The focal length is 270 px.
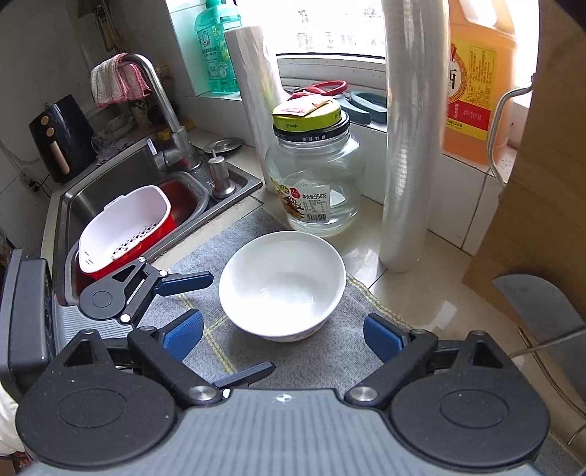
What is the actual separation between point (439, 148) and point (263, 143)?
9.31 inches

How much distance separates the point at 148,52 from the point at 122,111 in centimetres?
50.9

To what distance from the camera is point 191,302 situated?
29.8cm

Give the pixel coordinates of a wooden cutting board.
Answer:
(542, 205)

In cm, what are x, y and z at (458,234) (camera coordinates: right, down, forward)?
(20.3, -2.0, 27.1)

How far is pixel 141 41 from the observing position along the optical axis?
2.019 feet

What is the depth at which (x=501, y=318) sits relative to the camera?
0.210 m

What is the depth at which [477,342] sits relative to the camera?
2.66 inches

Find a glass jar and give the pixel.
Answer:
(315, 183)

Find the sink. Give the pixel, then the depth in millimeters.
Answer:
(110, 190), 754 millimeters

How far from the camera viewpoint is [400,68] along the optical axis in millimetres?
141

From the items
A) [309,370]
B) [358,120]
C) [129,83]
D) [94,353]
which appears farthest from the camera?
[129,83]

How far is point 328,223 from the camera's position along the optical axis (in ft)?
1.046

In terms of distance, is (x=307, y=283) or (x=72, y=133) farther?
(x=72, y=133)

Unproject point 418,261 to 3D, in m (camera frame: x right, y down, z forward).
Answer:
(0.150, 0.011, 0.281)

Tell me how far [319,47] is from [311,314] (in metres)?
0.465

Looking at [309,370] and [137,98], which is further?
[137,98]

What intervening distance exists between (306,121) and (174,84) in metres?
0.642

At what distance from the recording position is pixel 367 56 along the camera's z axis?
34.5 centimetres

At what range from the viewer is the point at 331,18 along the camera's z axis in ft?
1.145
